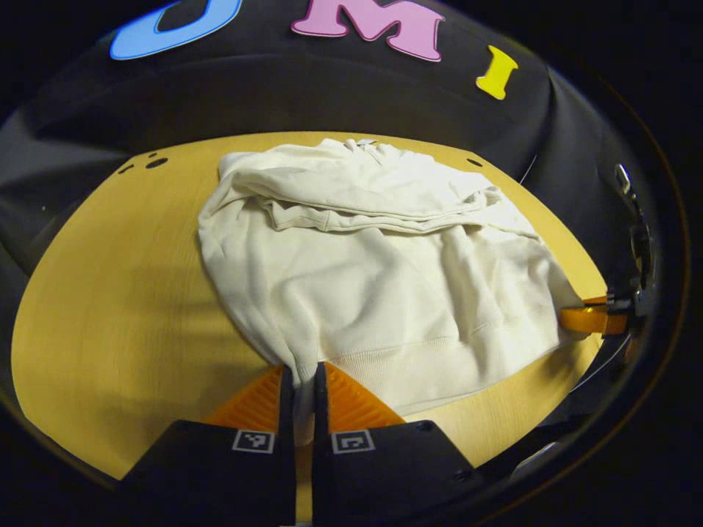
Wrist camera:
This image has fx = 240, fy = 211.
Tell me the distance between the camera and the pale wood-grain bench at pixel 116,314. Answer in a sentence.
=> It's roughly 12 cm from the lens.
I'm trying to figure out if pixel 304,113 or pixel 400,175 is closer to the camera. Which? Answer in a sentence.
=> Pixel 400,175 is nearer the lens.
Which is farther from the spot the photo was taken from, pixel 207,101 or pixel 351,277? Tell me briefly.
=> Pixel 207,101.
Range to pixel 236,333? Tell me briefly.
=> About 14 cm from the camera.
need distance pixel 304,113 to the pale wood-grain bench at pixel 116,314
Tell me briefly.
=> Approximately 57 cm.
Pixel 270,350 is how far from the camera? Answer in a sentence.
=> It's about 13 cm away.
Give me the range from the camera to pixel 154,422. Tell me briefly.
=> Estimated at 8 cm.
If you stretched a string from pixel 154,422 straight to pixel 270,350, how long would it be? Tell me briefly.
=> roughly 11 cm
